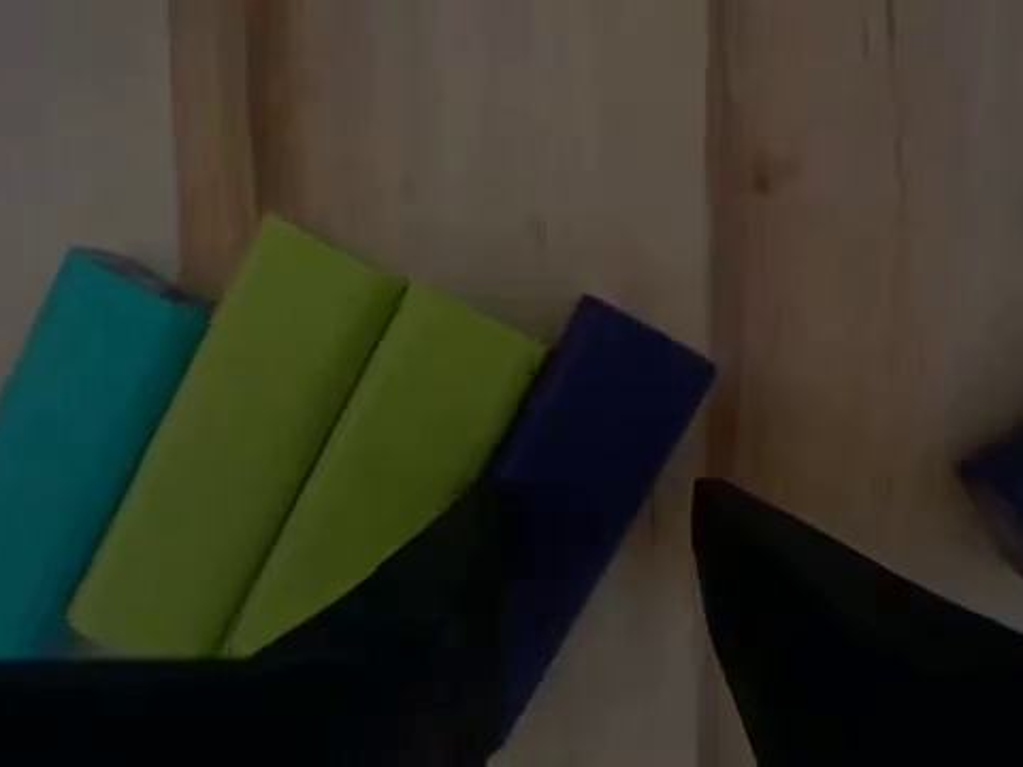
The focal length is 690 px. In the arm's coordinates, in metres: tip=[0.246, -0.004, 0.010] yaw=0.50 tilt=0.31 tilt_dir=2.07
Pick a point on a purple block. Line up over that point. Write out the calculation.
Purple block: pixel (587, 435)
Going straight down, the gripper lands at: (603, 510)
Offset right in the picture ≈ -0.002 m
Offset up in the picture ≈ 0.013 m
Picture right, in the arm's axes = (cos(yaw), sin(yaw)) = (cos(0.50), sin(0.50)) = (0.878, 0.479)
Picture up, in the arm's axes = (-sin(yaw), cos(yaw)) = (-0.479, 0.878)
Move = offset right · picture right + offset up · picture up = -0.002 · (0.878, 0.479) + 0.013 · (-0.479, 0.878) = (-0.008, 0.010) m
Goal = tip + move = (0.246, -0.004) + (-0.008, 0.010) = (0.238, 0.006) m
Distance to move = √((-0.008)² + 0.010²) = 0.013 m
Lined up before moving (within 0.02 m)? 0.013 < 0.02, so yes
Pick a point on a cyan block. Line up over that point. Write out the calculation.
Cyan block: pixel (26, 469)
Going straight down, the gripper lands at: (603, 510)
Offset right in the picture ≈ -0.092 m
Offset up in the picture ≈ 0.007 m
Picture right, in the arm's axes = (cos(yaw), sin(yaw)) = (cos(0.50), sin(0.50)) = (0.878, 0.479)
Picture up, in the arm's axes = (-sin(yaw), cos(yaw)) = (-0.479, 0.878)
Move = offset right · picture right + offset up · picture up = -0.092 · (0.878, 0.479) + 0.007 · (-0.479, 0.878) = (-0.084, -0.038) m
Goal = tip + move = (0.246, -0.004) + (-0.084, -0.038) = (0.162, -0.042) m
Distance to move = √((-0.084)² + (-0.038)²) = 0.092 m
Lined up before moving (within 0.02 m)? 0.092 ≥ 0.02, so no
